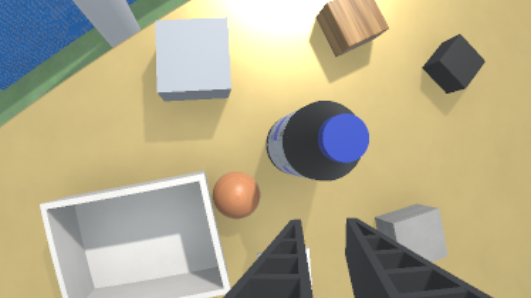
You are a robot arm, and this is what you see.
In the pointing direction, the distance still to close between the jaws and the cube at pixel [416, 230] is 0.245 metres.
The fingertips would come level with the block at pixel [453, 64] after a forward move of 0.300 metres.
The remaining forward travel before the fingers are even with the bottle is 0.163 metres.
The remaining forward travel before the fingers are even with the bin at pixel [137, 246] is 0.246 metres.
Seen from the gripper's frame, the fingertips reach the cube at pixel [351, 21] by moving 0.051 metres right, 0.078 metres up and 0.287 metres forward.
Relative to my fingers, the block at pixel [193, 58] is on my left.
